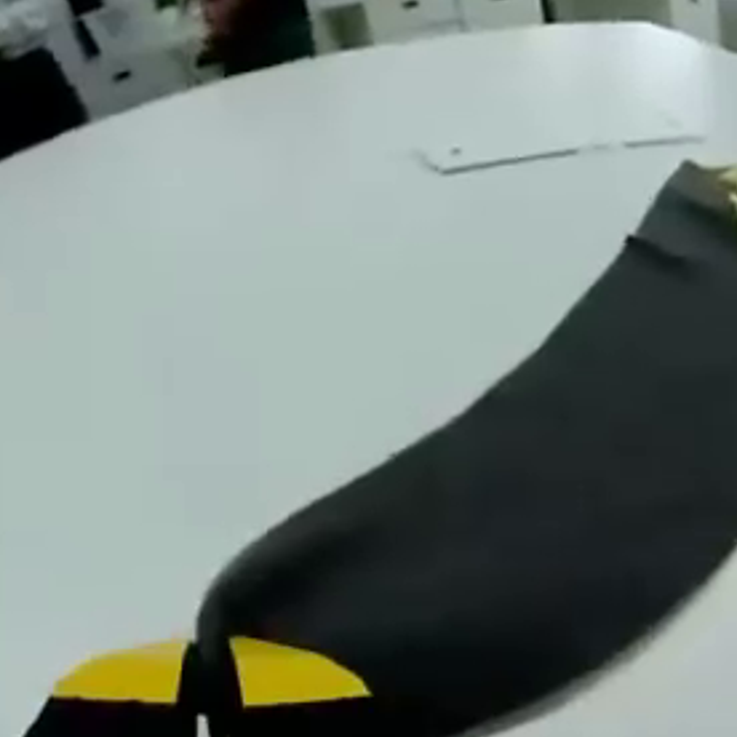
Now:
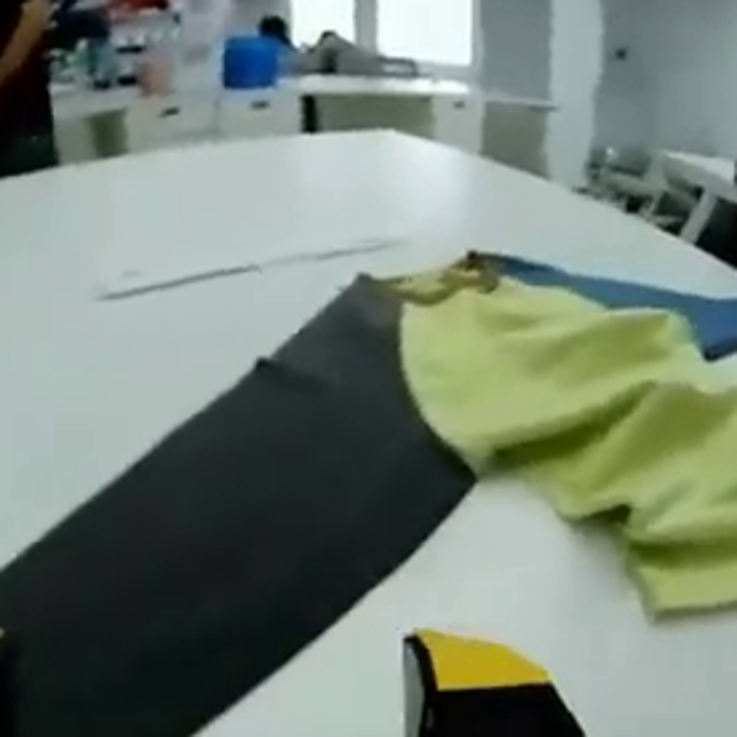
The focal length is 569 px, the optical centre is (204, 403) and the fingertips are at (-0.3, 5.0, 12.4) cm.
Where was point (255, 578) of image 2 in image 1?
[688, 457]
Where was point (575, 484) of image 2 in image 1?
out of view
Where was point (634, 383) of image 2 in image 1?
out of view
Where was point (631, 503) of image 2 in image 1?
out of view
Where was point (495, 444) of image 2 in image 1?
out of view
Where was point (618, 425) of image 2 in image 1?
out of view
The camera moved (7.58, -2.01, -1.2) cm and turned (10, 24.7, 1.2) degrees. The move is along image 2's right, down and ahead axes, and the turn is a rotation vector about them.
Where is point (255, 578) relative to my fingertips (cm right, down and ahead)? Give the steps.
Match in image 1: (688, 457)
Lens distortion: too large to triangulate
Estimated depth: about 20.9 cm
Right of the camera: about 1.9 cm
Down from the camera: about 6.7 cm
Offset = (right, down, depth) - fingertips = (1.9, 6.7, 20.9) - (-0.3, 5.0, 12.4) = (2.2, 1.7, 8.5) cm
Would closing now pinch that exact spot? no
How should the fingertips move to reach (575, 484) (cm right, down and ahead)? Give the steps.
Match in image 1: out of view, so can't triangulate
Estimated depth: about 22.3 cm
Right of the camera: about 17.4 cm
Down from the camera: about 3.8 cm
Offset = (right, down, depth) - fingertips = (17.4, 3.8, 22.3) - (-0.3, 5.0, 12.4) = (17.7, -1.2, 9.9) cm
Would closing now pinch that exact spot? no
